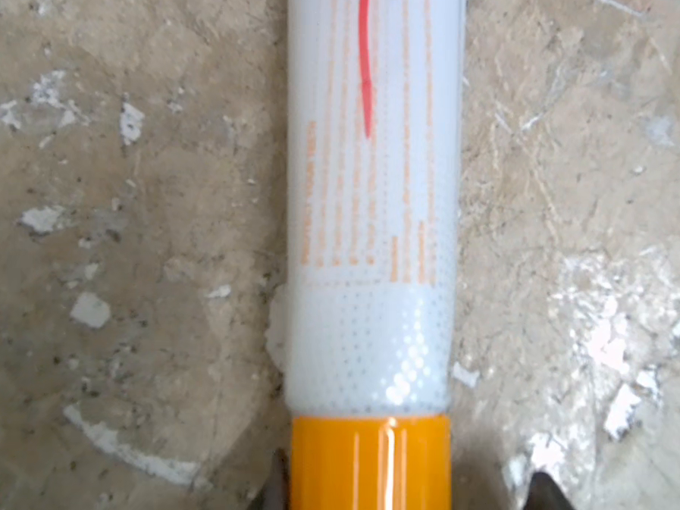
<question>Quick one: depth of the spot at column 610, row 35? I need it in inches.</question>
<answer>Around 4.7 inches.</answer>
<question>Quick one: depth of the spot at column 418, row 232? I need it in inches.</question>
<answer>Around 3.8 inches.</answer>
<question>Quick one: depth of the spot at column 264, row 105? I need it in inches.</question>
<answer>Around 4.8 inches.</answer>
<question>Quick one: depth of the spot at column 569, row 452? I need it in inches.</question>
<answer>Around 4.2 inches.</answer>
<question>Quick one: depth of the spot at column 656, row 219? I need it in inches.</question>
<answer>Around 4.4 inches.</answer>
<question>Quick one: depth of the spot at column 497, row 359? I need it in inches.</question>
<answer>Around 4.3 inches.</answer>
